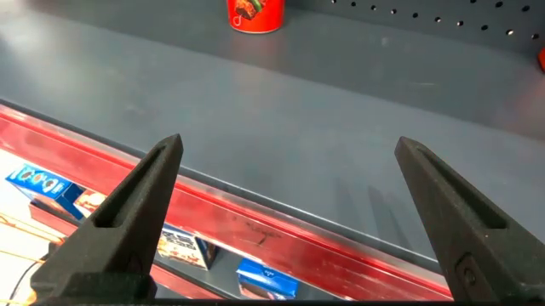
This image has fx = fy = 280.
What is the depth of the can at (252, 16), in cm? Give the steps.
Actual size ≈ 5.8 cm
Opposite edges: (228, 16), (283, 16)
Size in the image = 283 - 228 = 55 px
Distance from the camera = focal length * actual size / size in the image = 280 * 5.8 / 55 = 29.5 cm
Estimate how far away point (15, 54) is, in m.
0.262
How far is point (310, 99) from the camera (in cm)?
23.9
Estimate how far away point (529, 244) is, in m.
0.071
